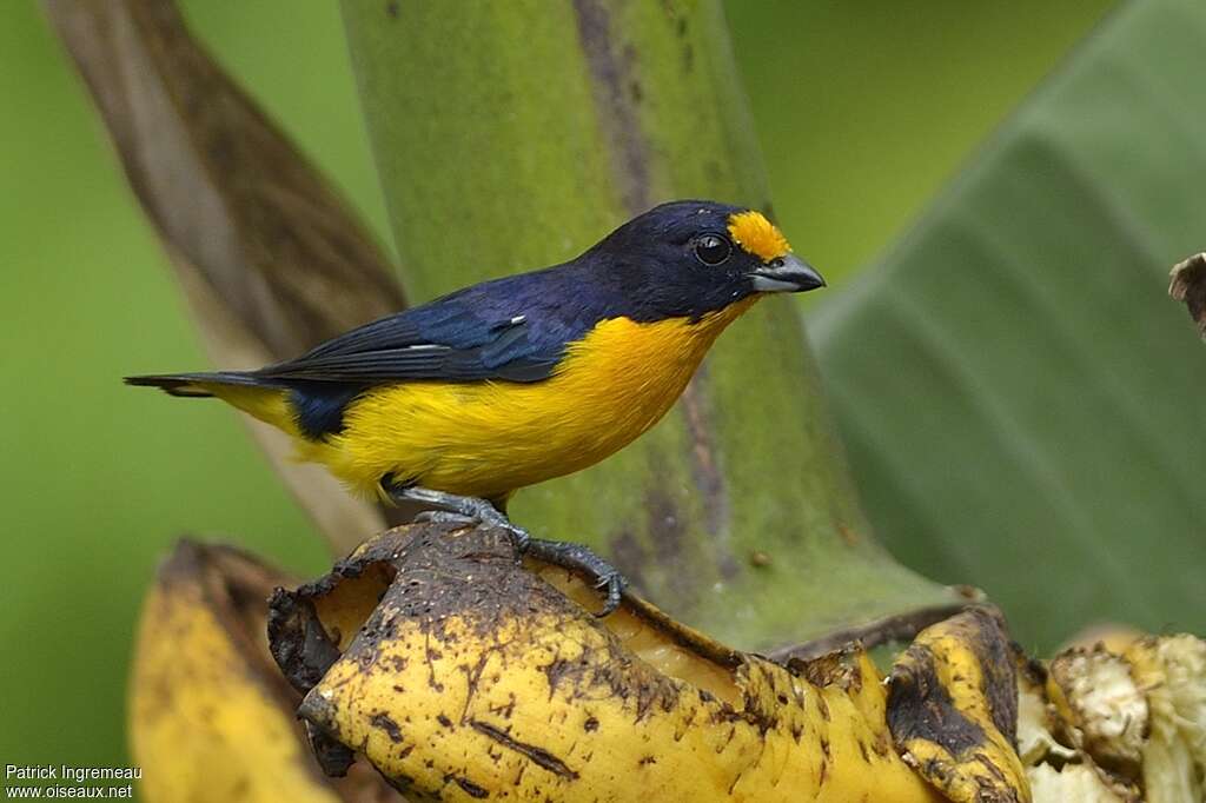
closer to camera: the small bird at pixel column 521, row 369 or the yellow banana peel at pixel column 618, row 694? Tell me briefly.
It looks like the yellow banana peel is nearer.
Estimate how far the small bird at pixel column 521, row 369 lies from the yellow banana peel at pixel column 618, row 694 in the physical scene. Tell me briefly.
Looks like 0.125 m.
how long is the thing, the small bird at pixel column 521, row 369
Tell me briefly.
Best guess, 0.114 m.
